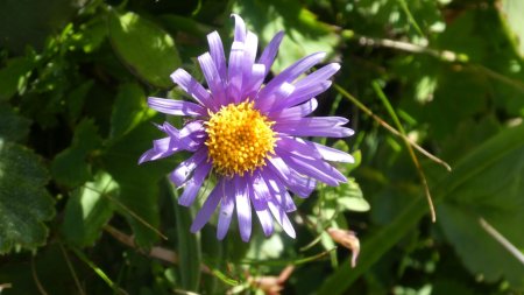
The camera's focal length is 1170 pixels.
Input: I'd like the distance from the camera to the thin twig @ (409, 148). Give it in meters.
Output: 0.241 m
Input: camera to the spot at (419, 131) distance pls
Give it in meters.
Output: 0.282 m
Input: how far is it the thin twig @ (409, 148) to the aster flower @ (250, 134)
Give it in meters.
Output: 0.044 m
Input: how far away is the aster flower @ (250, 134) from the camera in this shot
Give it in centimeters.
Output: 21.1 cm
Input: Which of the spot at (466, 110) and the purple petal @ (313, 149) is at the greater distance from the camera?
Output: the spot at (466, 110)
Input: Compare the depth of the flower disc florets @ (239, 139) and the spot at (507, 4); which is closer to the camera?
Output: the flower disc florets @ (239, 139)
